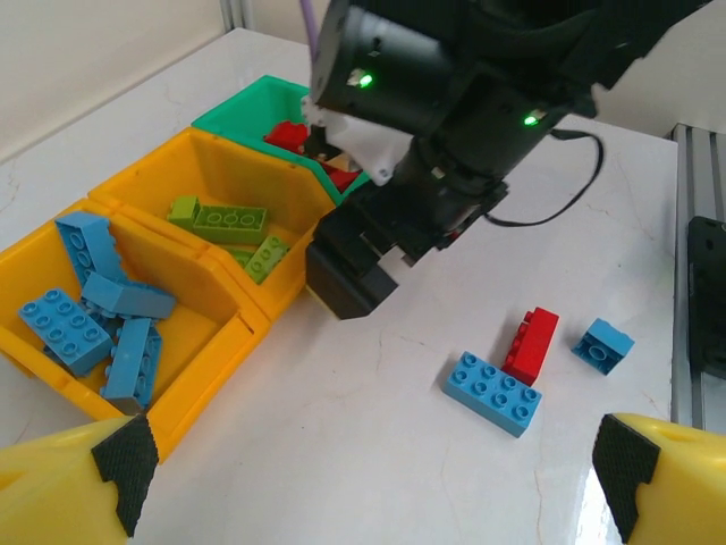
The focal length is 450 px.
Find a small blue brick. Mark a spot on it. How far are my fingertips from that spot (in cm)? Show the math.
Where the fingertips would meet: pixel (371, 438), depth ≈ 9.4 cm
Small blue brick: pixel (74, 337), depth ≈ 31.4 cm
Forward = object depth − fingertip depth = 31.4 − 9.4 = 22.0 cm
Right of the fingertips ≈ -20.7 cm
Down from the fingertips ≈ 1.2 cm
Straight-line distance = √(forward² + right² + down²) = √(22.0² + (-20.7)² + 1.2²) = 30.2 cm
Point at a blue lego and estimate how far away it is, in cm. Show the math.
Pixel: (478, 385)
Opposite edges: (453, 371), (531, 417)
Size in the image = √((531 − 453)² + (417 − 371)²) = 91 px
Actual size ≈ 6.1 cm
Depth = focal length × actual size ÷ size in the image = 450 × 6.1 ÷ 91 = 30.2 cm
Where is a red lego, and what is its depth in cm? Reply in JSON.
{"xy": [535, 334], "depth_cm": 34.2}
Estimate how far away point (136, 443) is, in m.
0.09
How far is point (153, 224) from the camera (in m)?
0.33
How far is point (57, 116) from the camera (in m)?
0.56
